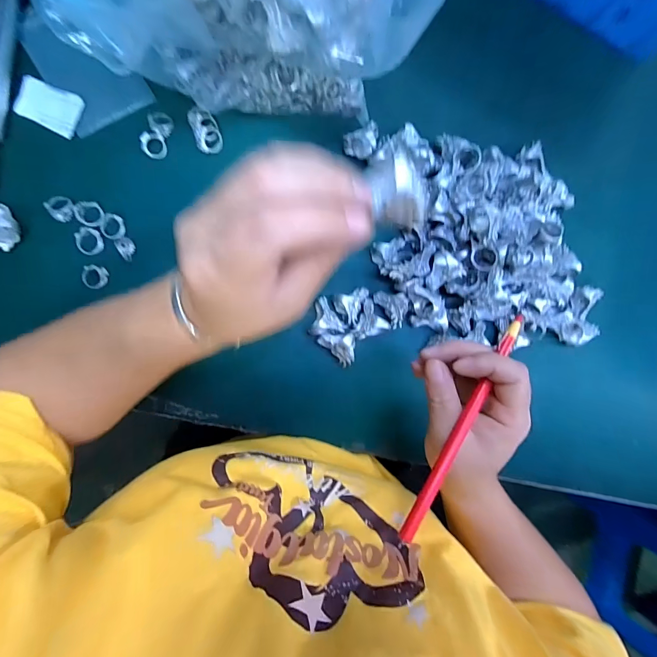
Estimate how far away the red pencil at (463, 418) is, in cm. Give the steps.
Edges: (520, 315), (404, 541)
Physical size across the line of sight ≈ 16.8 cm
Size in the image = √((520 − 404)² + (541 − 315)²) = 254 px
Focal length ≈ 370 px
Distance from the camera = focal length × physical size ÷ size in the image = 370 × 16.8 ÷ 254 = 24.5 cm
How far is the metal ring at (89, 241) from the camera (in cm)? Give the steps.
Edges: (74, 240), (103, 240)
Physical size across the line of sight ≈ 2.7 cm
Size in the image = 103 − 74 = 29 px
Distance from the camera = focal length × physical size ÷ size in the image = 370 × 2.7 ÷ 29 = 34.4 cm
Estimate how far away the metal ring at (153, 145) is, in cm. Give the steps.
Edges: (153, 131), (153, 159)
Physical size across the line of sight ≈ 2.6 cm
Size in the image = 159 − 131 = 28 px
Distance from the camera = focal length × physical size ÷ size in the image = 370 × 2.6 ÷ 28 = 34.4 cm
